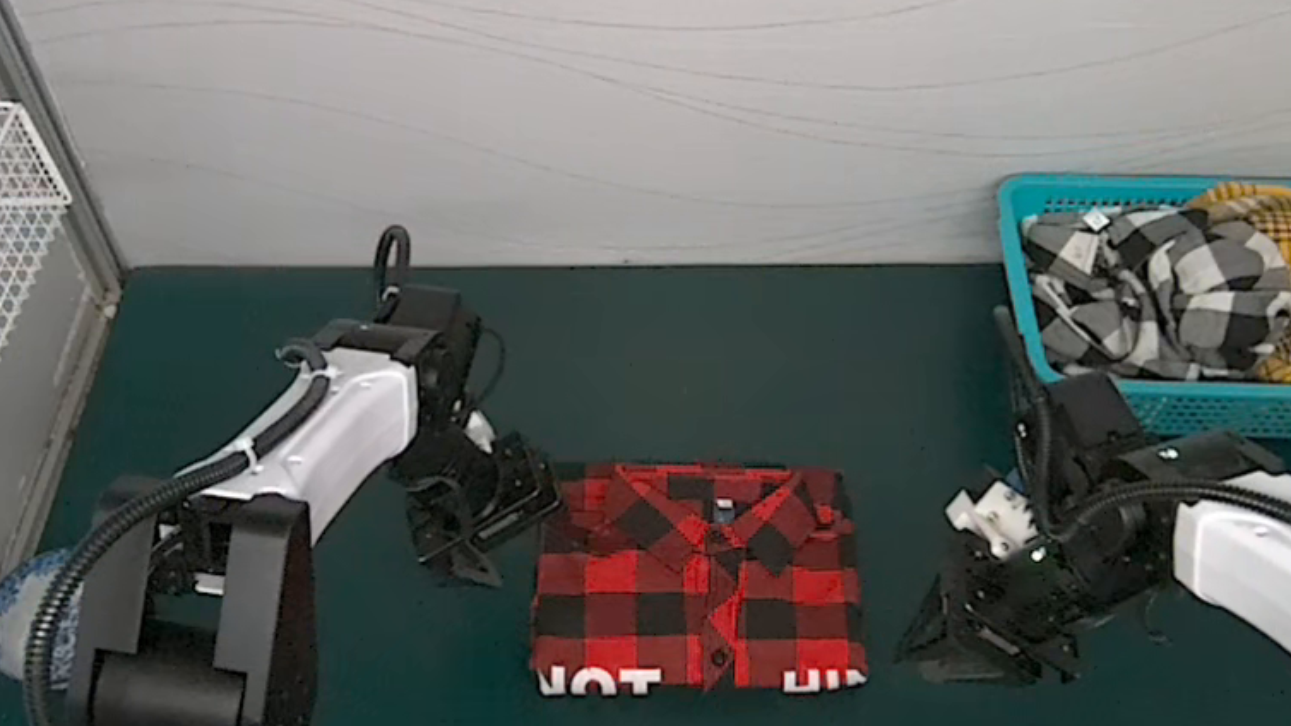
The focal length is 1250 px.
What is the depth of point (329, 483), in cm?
62.5
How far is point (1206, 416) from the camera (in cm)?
107.5
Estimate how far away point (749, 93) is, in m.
1.128
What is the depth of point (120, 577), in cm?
55.2
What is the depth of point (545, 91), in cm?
111.6
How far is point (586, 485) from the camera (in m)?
1.047
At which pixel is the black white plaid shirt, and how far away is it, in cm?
(1226, 286), 106.5 cm
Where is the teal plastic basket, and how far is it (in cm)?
(1228, 305), 105.3 cm
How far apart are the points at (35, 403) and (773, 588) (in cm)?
72.4
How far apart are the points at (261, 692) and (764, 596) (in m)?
0.490
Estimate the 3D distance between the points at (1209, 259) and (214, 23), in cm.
87.4
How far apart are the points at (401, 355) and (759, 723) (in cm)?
41.3
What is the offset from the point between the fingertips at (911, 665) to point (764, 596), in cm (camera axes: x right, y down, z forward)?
-9.2, -2.8, 10.6
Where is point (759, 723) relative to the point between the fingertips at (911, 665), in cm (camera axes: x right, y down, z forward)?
-9.7, 6.4, 8.9
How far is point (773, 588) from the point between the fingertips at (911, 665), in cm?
15.2
